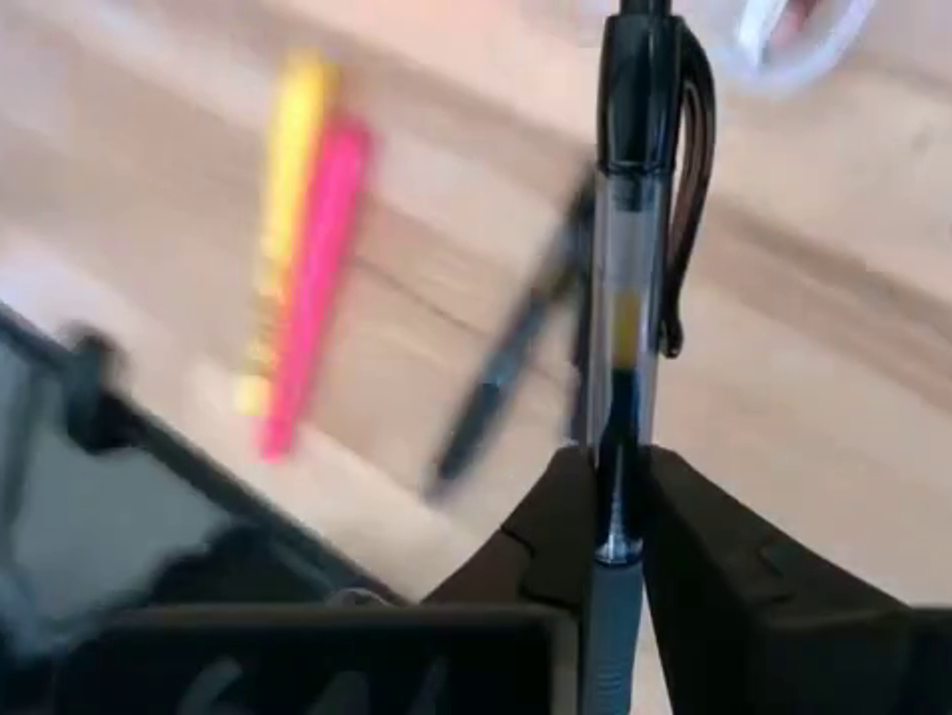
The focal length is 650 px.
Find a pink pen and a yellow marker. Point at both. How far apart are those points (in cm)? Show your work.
Pink pen: at (340, 162), depth ≈ 21.1 cm
Yellow marker: at (310, 80), depth ≈ 20.8 cm
Difference in the image plane ≈ 2.7 cm
Depth difference = 21.1 - 20.8 = 0.3 cm
Straight-line distance = √(difference in the image plane² + depth difference²) = √(2.7² + 0.3²) = 2.7 cm
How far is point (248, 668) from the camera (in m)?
0.036
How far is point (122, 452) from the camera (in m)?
0.278
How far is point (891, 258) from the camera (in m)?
0.164
